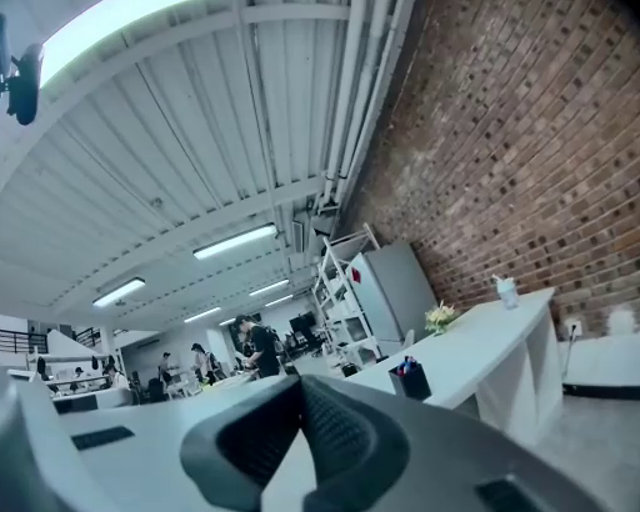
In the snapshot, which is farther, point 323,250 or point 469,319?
point 323,250

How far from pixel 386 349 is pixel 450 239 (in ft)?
3.925

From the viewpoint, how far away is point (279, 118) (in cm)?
167.5

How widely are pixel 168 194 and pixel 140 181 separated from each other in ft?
1.136

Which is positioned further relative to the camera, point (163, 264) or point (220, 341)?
point (220, 341)

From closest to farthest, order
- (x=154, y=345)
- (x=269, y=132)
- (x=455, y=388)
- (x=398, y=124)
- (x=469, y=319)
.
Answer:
1. (x=455, y=388)
2. (x=469, y=319)
3. (x=398, y=124)
4. (x=269, y=132)
5. (x=154, y=345)

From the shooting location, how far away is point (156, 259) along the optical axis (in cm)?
242.1

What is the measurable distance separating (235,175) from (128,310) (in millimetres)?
4299

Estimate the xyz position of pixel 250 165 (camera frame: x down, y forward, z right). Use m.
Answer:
(-1.073, 2.029, -0.783)

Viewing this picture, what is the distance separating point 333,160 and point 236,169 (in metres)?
1.081

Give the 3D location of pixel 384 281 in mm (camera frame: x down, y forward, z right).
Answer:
(222, 1649, 580)

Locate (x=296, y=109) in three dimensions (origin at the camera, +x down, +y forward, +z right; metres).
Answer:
(-1.476, 1.659, -0.200)

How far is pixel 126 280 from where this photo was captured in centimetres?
235.3

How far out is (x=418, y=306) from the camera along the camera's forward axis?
1.599 m

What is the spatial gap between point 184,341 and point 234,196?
400.7 centimetres

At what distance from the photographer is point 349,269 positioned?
81.16 inches

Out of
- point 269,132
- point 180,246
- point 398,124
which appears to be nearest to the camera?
point 398,124

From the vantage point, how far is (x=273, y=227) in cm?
260.0

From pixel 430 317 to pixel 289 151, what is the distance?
2186 millimetres

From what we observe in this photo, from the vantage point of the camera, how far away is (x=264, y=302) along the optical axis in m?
4.653

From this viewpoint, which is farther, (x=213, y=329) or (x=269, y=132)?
(x=213, y=329)

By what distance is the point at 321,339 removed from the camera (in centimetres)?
480.3

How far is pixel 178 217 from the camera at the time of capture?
2091 millimetres
